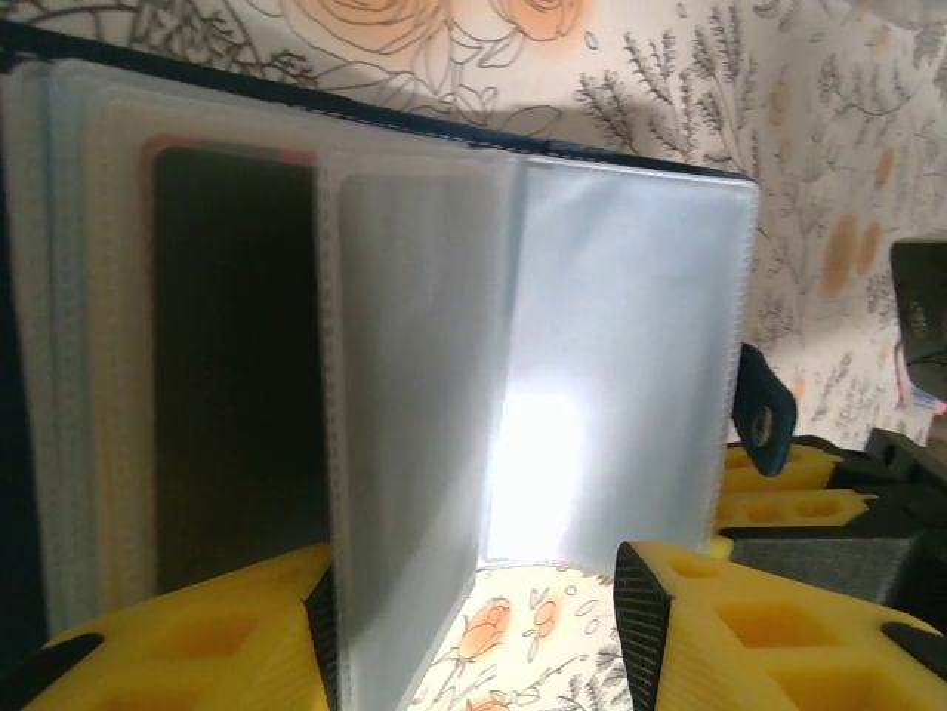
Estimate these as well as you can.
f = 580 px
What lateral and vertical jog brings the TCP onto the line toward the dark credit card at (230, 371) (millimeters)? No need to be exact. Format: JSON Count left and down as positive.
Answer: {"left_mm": 40, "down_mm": -32}
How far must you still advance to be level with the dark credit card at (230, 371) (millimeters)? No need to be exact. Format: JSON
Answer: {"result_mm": 8}
